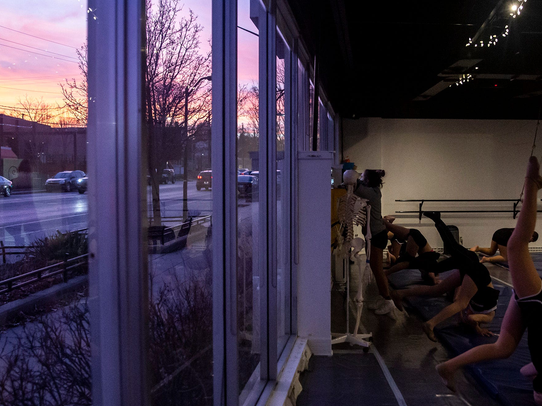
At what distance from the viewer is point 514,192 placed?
438 inches

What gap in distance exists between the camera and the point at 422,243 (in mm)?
6402

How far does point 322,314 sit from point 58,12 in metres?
3.86

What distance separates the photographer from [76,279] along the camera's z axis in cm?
115

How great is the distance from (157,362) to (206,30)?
4.32 feet

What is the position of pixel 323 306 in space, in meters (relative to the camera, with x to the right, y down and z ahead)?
(0.48, 0.92, 4.56)

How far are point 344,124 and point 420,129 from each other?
5.53ft

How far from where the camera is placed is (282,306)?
174 inches

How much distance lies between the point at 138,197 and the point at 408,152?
10589 mm

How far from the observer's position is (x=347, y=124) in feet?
37.0

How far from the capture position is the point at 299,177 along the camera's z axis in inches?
180

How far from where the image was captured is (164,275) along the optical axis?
1692 millimetres

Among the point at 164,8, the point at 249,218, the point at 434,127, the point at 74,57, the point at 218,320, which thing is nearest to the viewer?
the point at 74,57

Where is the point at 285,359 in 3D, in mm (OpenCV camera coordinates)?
(121, 1215, 3978)

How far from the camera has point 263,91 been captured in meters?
3.39

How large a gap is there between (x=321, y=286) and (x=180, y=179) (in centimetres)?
296

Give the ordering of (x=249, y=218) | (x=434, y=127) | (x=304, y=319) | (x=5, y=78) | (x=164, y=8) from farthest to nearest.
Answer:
(x=434, y=127) → (x=304, y=319) → (x=249, y=218) → (x=164, y=8) → (x=5, y=78)

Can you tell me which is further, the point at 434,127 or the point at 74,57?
the point at 434,127

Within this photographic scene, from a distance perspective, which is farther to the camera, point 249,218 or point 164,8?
point 249,218

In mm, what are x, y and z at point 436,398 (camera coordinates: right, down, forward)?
(1147, 1354, 3470)

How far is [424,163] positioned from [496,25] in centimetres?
586

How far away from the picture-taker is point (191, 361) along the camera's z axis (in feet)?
6.78

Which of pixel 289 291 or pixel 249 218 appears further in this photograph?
pixel 289 291
